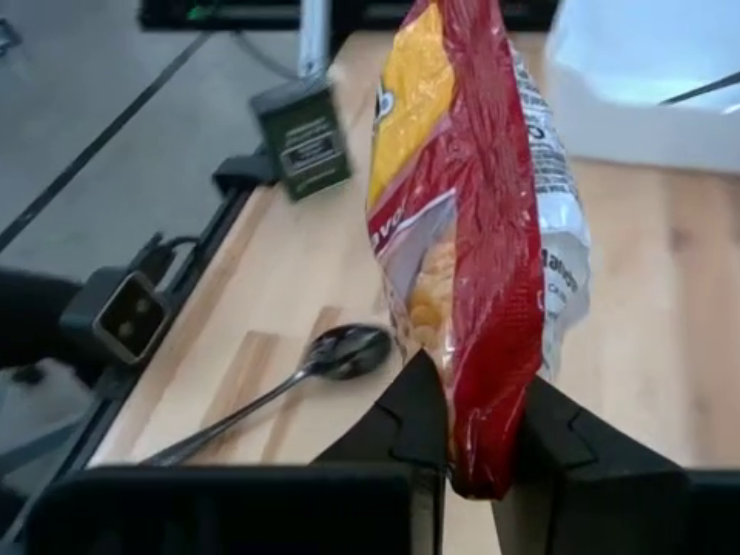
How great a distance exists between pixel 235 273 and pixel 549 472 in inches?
13.10

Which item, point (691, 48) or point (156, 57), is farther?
point (156, 57)

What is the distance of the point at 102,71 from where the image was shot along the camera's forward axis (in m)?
2.450

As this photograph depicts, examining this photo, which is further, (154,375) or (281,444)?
(154,375)

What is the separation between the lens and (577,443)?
6.1 cm

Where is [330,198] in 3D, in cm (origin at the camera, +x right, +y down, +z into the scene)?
(-3.0, -6.3, 40.3)

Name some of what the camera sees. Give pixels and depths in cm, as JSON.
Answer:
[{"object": "noodle packet", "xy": [467, 232], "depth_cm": 7.9}, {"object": "spoon", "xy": [344, 353], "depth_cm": 29.6}]

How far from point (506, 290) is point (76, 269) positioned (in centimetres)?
177.3

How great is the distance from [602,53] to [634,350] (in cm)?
29.4

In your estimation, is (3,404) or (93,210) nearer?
(3,404)

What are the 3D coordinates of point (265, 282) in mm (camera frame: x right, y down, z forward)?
(-72, 4, 359)

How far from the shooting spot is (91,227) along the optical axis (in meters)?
1.712

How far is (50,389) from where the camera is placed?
1275 millimetres

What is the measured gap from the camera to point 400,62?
0.107 m

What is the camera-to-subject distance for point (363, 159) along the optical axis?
0.427 meters

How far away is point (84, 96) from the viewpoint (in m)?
2.318

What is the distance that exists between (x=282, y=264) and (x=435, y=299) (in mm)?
291

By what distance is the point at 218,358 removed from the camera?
32.4 centimetres
